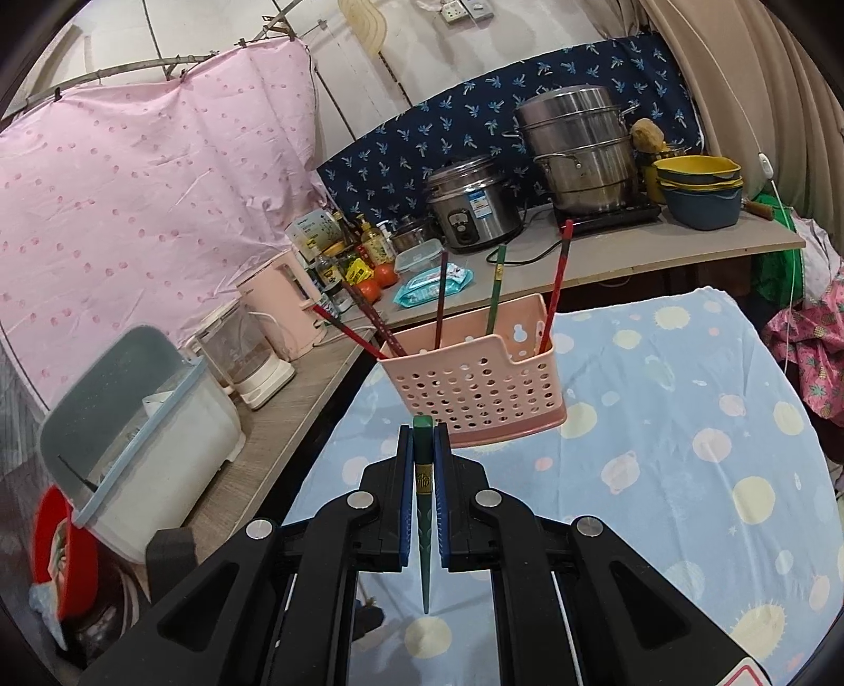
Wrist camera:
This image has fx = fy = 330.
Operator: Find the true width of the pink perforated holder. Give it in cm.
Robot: 17.7 cm
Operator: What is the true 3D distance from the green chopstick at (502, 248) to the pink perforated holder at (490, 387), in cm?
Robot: 14.6 cm
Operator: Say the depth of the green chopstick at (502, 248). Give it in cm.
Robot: 32.2 cm
